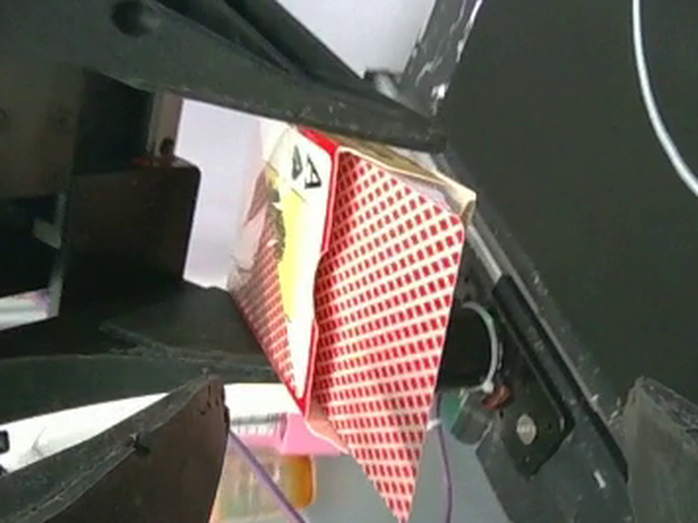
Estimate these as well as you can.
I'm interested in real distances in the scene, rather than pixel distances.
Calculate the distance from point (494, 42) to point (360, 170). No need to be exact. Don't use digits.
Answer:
Forty-four centimetres.
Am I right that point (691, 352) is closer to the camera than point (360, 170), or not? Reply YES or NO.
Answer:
NO.
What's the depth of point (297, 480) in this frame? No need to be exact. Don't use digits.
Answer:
Ninety-two centimetres.
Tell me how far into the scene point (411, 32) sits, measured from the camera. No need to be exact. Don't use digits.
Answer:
Sixty-nine centimetres.
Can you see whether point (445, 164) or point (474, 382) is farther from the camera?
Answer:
Point (445, 164).
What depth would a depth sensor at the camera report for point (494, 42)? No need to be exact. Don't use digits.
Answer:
Fifty-seven centimetres.
